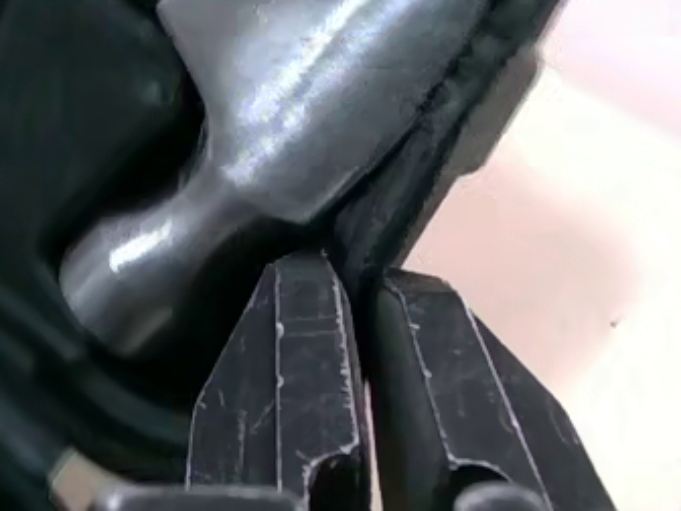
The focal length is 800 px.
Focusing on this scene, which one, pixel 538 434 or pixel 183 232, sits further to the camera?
pixel 183 232

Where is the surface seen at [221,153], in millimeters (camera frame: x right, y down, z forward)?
(-15, -13, 103)

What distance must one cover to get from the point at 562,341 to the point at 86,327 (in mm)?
124

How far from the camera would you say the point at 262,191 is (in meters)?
0.10

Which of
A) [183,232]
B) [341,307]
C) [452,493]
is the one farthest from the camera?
[183,232]

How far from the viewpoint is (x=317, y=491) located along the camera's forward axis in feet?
0.21

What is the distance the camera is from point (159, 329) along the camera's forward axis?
114mm

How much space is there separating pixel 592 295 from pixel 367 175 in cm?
12.6

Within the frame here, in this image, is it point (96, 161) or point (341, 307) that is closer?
point (341, 307)

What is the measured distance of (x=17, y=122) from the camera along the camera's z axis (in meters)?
0.11

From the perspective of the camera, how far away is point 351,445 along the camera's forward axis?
0.07m

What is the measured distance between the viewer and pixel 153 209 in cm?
11.0

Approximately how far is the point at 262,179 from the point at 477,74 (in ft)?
0.10

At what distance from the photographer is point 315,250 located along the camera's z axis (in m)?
0.11

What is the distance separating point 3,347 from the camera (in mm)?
118

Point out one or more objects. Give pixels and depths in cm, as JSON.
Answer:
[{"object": "hammer", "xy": [343, 63], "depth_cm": 9.6}]

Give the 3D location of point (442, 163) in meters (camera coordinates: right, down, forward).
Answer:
(0.013, -0.012, 0.102)

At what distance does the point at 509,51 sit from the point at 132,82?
4.9 centimetres
